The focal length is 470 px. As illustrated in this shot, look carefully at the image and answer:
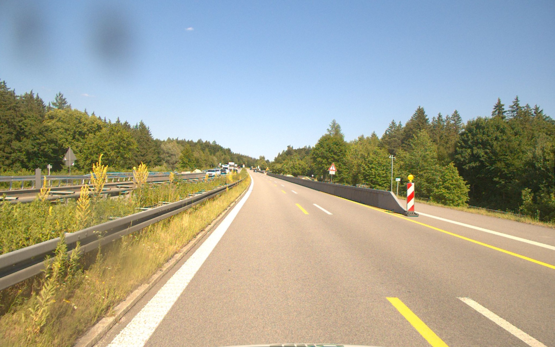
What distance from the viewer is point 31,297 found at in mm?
4601

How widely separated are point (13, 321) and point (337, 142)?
75495 mm

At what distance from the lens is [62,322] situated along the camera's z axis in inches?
162

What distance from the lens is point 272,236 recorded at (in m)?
11.4

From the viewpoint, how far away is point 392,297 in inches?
228

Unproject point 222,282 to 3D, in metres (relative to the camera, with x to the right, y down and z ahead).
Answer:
(-0.84, 1.50, 6.59)

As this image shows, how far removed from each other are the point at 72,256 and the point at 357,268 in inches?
178

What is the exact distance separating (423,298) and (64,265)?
4.10 metres

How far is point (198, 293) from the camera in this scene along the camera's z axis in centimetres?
596

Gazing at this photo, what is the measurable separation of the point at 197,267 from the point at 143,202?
12.8 feet

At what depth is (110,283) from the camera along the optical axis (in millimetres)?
5108

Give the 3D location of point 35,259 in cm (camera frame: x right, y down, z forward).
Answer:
(-239, 82, 453)

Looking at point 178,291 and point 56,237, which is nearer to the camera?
point 56,237

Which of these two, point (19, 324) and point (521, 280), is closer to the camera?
point (19, 324)

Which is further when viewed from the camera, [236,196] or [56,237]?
[236,196]

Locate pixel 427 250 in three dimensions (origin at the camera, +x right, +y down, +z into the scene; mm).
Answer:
(2945, 1536, 9427)

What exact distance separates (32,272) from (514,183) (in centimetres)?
5725

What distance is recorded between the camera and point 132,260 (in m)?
6.82

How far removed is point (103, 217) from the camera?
7.09m

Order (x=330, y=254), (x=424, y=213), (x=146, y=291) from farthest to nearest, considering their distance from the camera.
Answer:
(x=424, y=213) → (x=330, y=254) → (x=146, y=291)

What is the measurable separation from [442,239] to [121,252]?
24.5 ft

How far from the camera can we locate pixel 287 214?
17.5m

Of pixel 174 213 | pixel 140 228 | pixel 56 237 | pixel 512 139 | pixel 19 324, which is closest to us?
pixel 19 324
